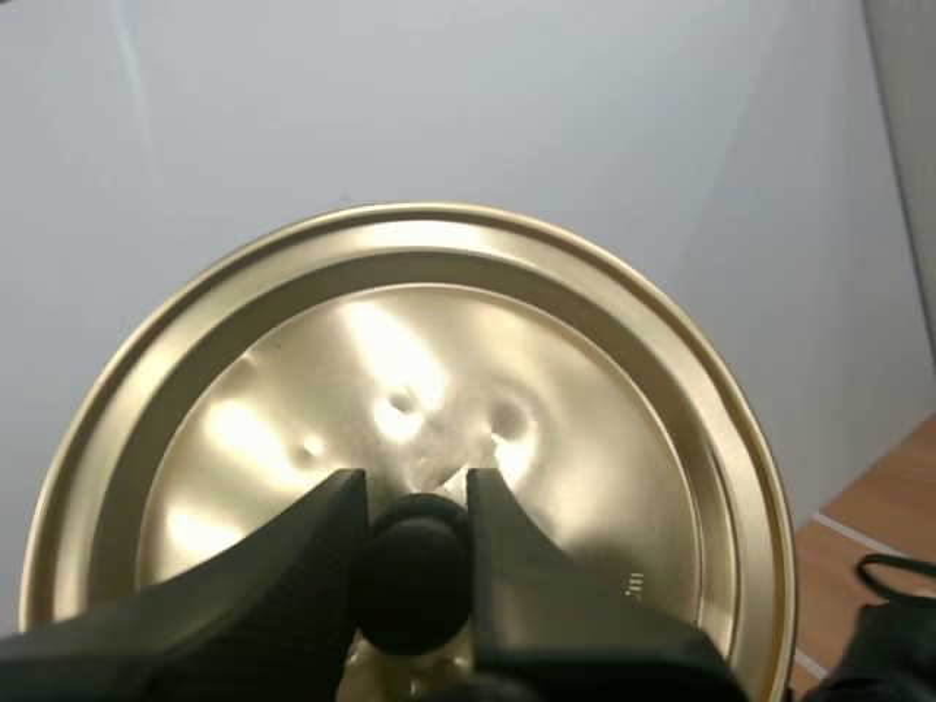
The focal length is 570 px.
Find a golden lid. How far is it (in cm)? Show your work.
Pixel: (585, 380)
Edges: (86, 400), (773, 468)
Size in the image = √((773 - 86)² + (468 - 400)²) = 690 px
True size ≈ 15.7 cm
Distance from the camera = focal length · true size / size in the image = 570 · 15.7 / 690 = 13.0 cm
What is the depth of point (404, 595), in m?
0.11
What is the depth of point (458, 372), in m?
0.14
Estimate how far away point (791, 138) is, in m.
0.57
